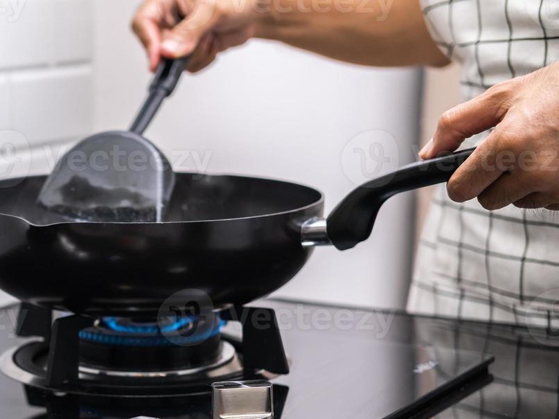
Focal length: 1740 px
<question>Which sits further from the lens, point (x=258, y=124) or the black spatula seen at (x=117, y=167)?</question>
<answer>point (x=258, y=124)</answer>
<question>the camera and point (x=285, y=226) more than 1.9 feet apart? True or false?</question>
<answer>true</answer>
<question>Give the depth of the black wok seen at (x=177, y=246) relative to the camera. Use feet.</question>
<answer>3.8</answer>
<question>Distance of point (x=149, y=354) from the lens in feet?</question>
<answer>4.2</answer>
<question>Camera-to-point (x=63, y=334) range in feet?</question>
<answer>4.0</answer>
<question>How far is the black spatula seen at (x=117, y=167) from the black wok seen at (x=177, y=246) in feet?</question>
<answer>0.5</answer>
